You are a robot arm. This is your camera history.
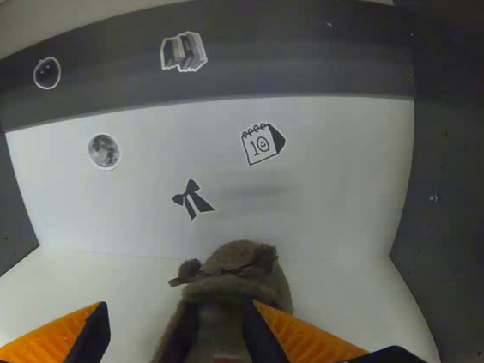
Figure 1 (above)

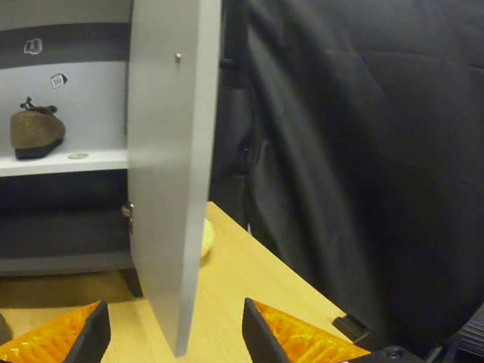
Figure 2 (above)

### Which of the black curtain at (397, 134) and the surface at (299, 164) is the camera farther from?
The surface at (299, 164) is more distant.

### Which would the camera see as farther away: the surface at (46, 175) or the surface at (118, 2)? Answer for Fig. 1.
The surface at (46, 175), by depth.

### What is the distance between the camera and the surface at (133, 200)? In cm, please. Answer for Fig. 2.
The depth is 39 cm.

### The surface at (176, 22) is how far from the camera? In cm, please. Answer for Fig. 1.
Depth: 23 cm.

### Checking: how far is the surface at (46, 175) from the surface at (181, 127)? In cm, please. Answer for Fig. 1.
About 20 cm apart.

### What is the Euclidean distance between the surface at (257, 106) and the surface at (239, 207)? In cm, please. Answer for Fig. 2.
That's roughly 51 cm.

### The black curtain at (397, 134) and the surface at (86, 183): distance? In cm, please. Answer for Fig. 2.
They're about 90 cm apart.

